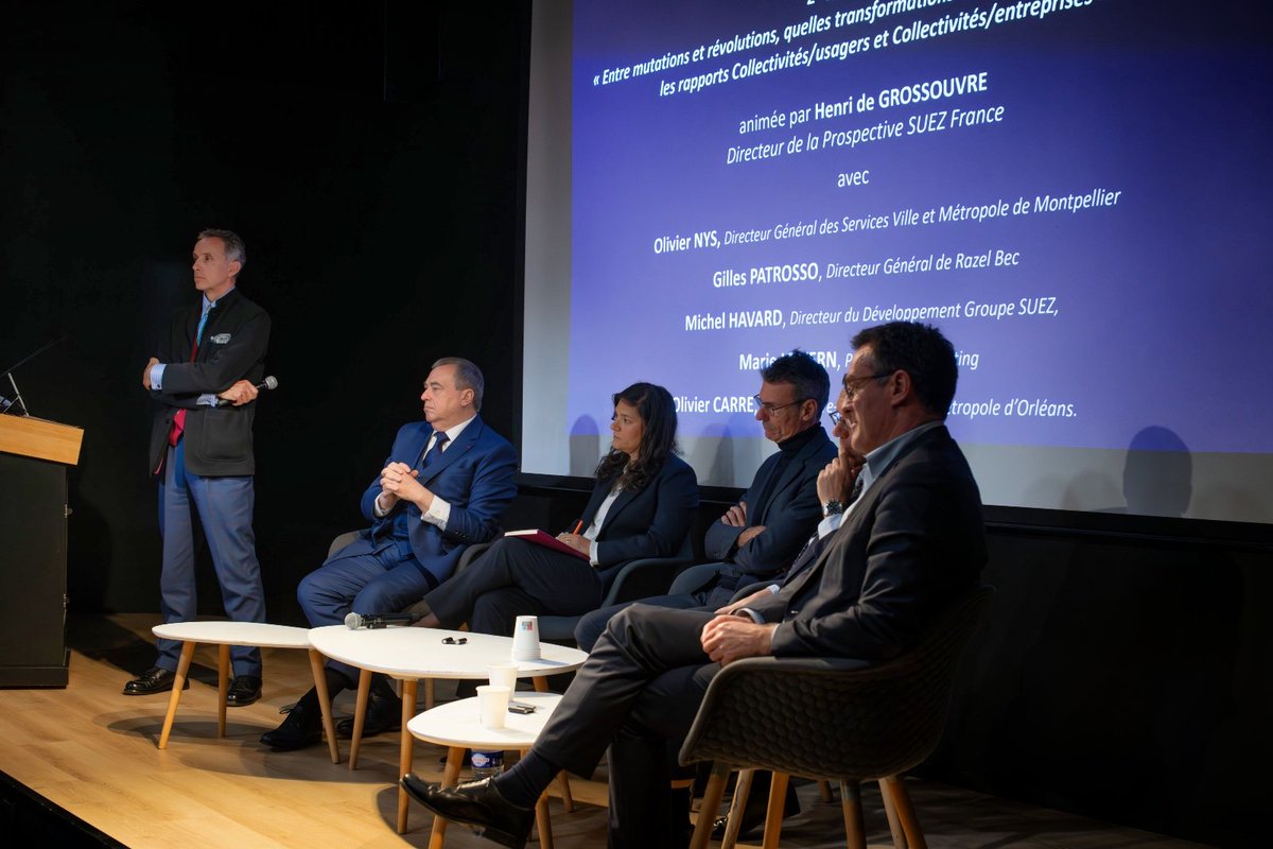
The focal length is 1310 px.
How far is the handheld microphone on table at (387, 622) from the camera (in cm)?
405.5
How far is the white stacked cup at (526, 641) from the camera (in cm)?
345.7
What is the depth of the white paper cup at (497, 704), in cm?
295.3
